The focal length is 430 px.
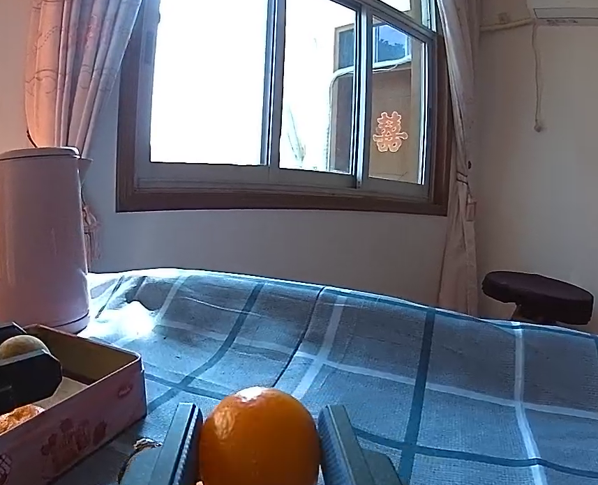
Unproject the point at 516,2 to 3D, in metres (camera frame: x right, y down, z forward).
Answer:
(1.387, -1.557, 2.142)

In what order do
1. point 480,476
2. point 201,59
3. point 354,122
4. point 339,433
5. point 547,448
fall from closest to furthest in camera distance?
point 339,433
point 480,476
point 547,448
point 201,59
point 354,122

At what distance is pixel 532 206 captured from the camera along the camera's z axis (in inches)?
88.71

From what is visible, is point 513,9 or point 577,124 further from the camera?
point 513,9

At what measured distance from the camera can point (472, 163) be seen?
2.385 m

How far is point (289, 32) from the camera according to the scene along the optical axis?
1645mm

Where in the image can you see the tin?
[56, 438]

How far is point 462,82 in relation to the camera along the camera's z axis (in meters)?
2.149

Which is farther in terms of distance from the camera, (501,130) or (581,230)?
(501,130)

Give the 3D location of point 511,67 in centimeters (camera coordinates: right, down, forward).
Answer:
(131.5, -111.4, 225.5)

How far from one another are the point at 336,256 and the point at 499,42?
1804 millimetres

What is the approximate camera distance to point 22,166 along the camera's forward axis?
1.330 ft

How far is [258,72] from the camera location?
1572mm

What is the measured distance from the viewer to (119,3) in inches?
38.58

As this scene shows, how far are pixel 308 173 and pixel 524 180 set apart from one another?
1401 millimetres

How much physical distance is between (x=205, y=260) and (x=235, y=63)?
0.748 meters

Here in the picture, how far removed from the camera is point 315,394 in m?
0.351

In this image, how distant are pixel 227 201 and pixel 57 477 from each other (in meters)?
1.275
